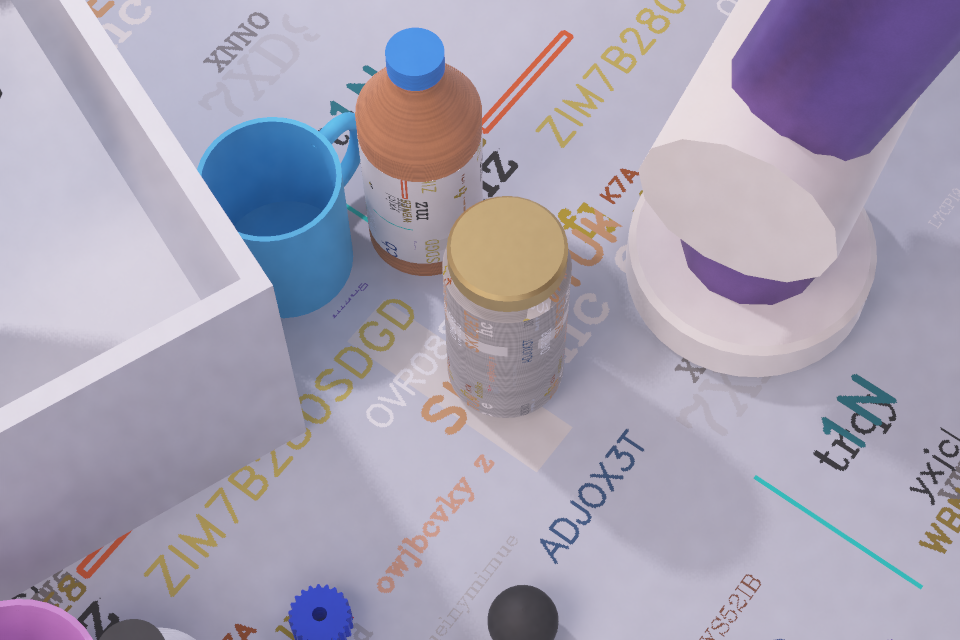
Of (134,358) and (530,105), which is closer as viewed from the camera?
(134,358)

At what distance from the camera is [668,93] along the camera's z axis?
3.533 feet

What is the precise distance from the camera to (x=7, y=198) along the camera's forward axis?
3.415 ft

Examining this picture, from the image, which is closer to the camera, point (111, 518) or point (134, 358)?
point (134, 358)

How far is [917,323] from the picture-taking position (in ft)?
3.289

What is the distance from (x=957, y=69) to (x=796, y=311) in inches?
8.89

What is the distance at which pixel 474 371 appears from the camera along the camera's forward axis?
3.045 feet

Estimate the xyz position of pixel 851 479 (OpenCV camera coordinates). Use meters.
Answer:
(0.204, 0.087, 0.958)

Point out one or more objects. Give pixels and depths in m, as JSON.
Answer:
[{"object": "gear", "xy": [318, 609], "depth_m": 0.910}, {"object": "jar", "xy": [506, 305], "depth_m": 0.857}]

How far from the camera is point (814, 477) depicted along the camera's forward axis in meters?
0.959

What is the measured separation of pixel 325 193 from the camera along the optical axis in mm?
1012

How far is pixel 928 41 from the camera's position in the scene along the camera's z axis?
0.728 meters

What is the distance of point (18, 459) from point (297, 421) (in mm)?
182

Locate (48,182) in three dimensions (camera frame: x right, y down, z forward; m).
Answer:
(-0.258, -0.082, 1.046)

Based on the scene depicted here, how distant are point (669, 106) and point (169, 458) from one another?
1.253 feet

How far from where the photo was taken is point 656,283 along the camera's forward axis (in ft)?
3.201

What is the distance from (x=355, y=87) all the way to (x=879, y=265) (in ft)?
1.099

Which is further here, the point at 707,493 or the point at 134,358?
the point at 707,493
